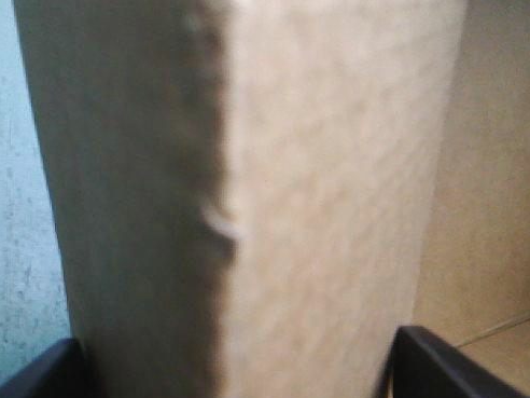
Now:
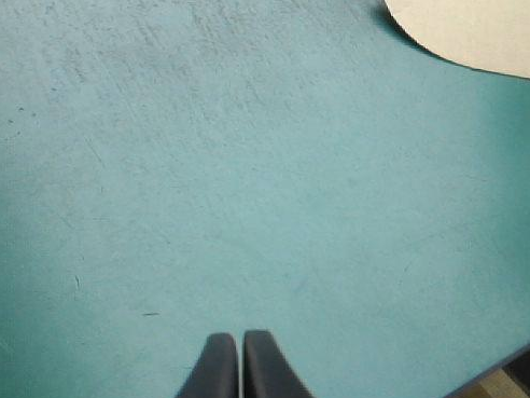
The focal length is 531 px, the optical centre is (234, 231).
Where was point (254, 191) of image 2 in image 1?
out of view
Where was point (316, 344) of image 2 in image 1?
out of view
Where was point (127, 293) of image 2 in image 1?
out of view
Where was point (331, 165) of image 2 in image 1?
out of view
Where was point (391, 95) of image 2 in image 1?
out of view
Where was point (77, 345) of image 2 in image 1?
out of view
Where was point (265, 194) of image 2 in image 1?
out of view
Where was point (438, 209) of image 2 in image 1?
out of view
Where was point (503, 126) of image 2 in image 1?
out of view
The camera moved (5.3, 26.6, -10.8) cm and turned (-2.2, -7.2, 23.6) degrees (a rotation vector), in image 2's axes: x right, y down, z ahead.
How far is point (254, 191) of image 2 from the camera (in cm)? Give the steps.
In image 1: out of view, so can't triangulate
Depth ≈ 38.4 cm
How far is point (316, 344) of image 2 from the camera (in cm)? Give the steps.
In image 1: out of view, so can't triangulate
Depth ≈ 33.4 cm
